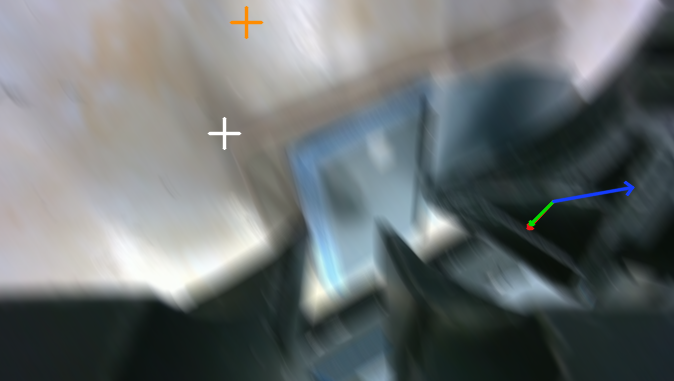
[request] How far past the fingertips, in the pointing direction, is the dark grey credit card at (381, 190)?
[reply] 22 mm
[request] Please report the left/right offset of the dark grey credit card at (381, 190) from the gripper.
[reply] right: 18 mm
